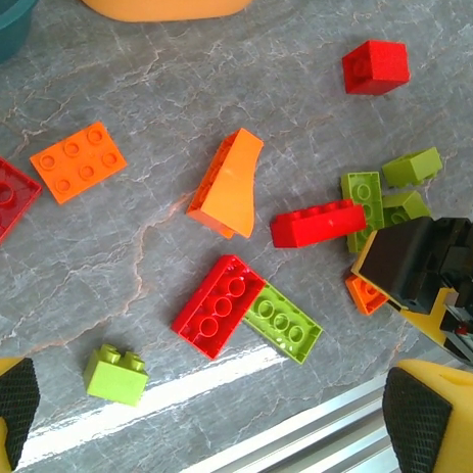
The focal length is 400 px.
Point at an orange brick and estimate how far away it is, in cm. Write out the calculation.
Location: (79, 161)
Endpoints: (44, 181), (113, 142)
Size in the image = √((113 - 44)² + (181 - 142)²) = 79 px
Physical size ≈ 4.7 cm
Distance = focal length · physical size / size in the image = 400 · 4.7 / 79 = 23.8 cm
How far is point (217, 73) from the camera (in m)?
0.297
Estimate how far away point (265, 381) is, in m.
0.297
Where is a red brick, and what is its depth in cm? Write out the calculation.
Location: (376, 67)
Endpoints: (342, 67), (409, 67)
Size in the image = 409 - 342 = 67 px
Physical size ≈ 5.1 cm
Distance = focal length · physical size / size in the image = 400 · 5.1 / 67 = 30.4 cm
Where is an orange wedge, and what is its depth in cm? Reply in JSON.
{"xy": [229, 185], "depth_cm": 26.0}
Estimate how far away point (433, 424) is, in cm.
7.5
